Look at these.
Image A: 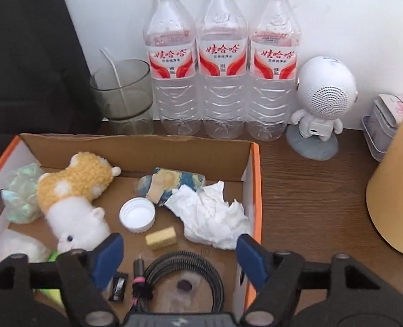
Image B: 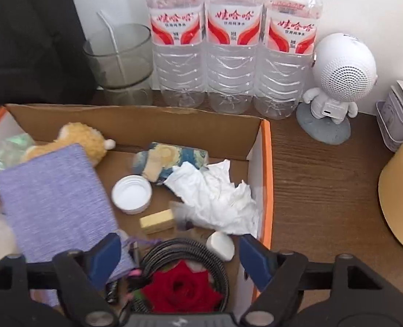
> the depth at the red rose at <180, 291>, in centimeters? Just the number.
19.3
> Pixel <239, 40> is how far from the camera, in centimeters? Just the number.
26.3
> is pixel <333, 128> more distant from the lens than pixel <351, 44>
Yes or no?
yes
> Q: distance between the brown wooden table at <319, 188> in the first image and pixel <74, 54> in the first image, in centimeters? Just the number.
38.1
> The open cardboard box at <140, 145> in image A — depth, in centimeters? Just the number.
31.0
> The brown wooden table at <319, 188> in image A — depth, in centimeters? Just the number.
32.7
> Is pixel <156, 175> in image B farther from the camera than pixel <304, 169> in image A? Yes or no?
no
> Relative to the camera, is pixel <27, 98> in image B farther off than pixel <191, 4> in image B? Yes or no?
yes
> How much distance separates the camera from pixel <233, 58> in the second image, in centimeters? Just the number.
28.4
